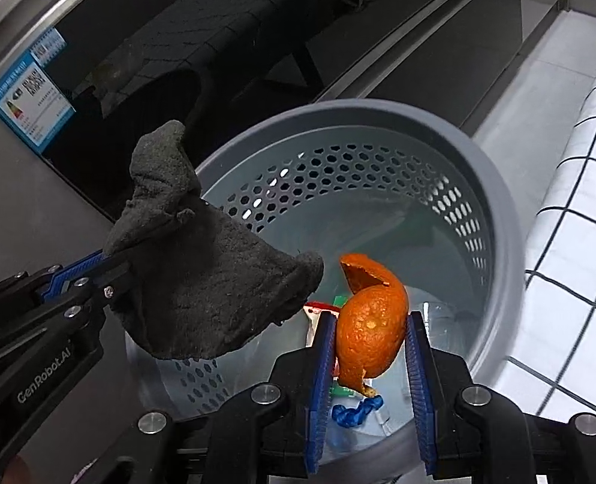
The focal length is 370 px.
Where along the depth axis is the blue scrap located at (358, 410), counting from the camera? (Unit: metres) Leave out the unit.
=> 0.374
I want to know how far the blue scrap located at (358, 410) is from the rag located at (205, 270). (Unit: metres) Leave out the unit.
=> 0.273
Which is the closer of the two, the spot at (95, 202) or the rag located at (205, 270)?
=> rag located at (205, 270)
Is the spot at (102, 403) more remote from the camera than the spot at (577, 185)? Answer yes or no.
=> Yes
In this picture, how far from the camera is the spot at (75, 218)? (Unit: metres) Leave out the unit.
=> 0.275
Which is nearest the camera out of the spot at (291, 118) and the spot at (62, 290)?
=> spot at (62, 290)
